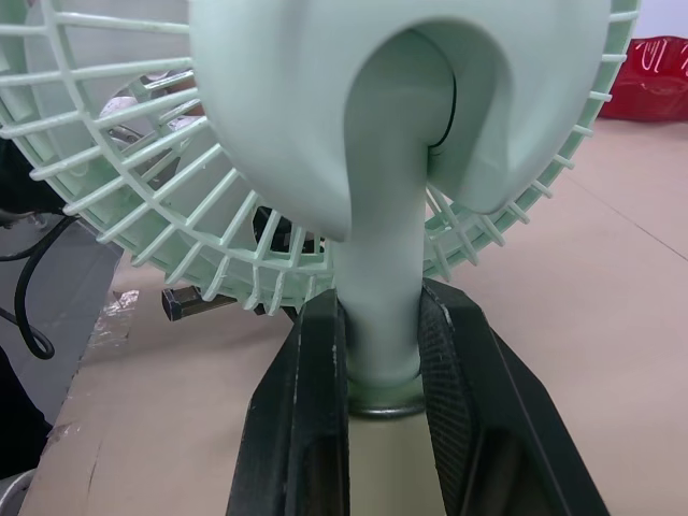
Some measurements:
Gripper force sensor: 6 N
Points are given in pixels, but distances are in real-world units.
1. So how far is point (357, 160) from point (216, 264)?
around 4.5 cm
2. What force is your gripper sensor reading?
6 N
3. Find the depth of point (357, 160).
around 6.5 cm
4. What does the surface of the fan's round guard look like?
It is an open grille of thin radiating ribs crossed by curved rings.
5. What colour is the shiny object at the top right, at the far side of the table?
Red
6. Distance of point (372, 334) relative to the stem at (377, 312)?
around 0.6 cm
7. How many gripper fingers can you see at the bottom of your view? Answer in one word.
Two
